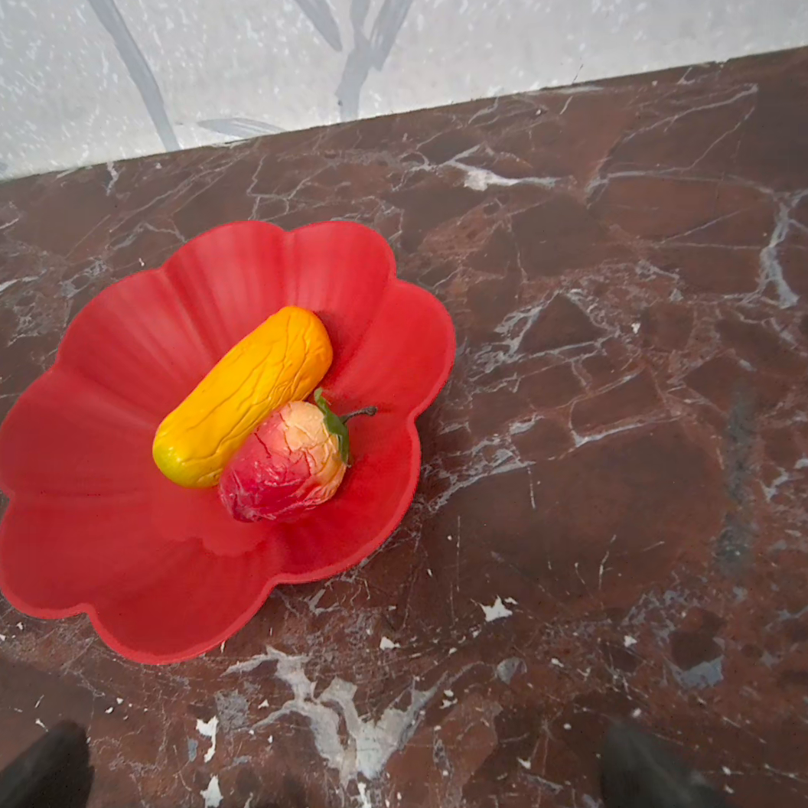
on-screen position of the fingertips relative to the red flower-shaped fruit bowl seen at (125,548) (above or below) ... Below.
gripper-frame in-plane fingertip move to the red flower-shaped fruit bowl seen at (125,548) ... Left: 11.2 cm, then down: 8.3 cm.
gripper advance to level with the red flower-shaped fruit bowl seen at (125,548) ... 16.8 cm.
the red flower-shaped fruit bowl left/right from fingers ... Left: 11.2 cm.
